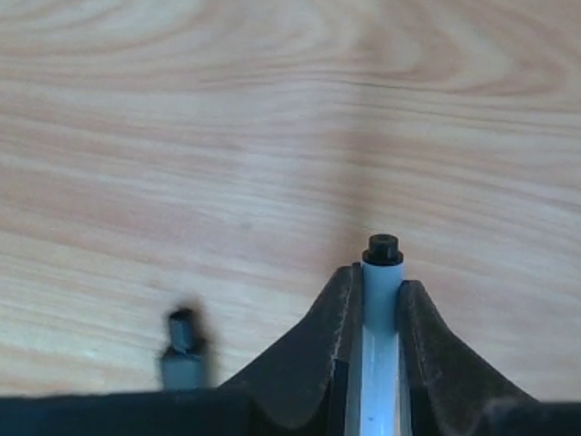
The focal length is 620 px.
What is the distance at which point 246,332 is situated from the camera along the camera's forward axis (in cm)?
19.5

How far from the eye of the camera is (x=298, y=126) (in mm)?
180

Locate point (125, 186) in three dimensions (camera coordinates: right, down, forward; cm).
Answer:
(-4.8, -0.9, 18.9)

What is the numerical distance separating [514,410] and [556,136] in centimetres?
15.8

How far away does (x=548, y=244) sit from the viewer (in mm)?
179

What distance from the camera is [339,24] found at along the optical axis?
0.17 metres

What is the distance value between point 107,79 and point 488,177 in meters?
0.11

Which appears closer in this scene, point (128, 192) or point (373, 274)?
point (373, 274)

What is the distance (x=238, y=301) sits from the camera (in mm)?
193

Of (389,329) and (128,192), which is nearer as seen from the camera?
(389,329)

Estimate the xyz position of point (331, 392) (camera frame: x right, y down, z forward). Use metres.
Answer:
(0.005, 0.022, 0.079)

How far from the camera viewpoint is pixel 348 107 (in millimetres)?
177

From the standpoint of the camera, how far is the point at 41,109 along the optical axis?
18.7 cm

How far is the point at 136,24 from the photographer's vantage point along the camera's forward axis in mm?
179
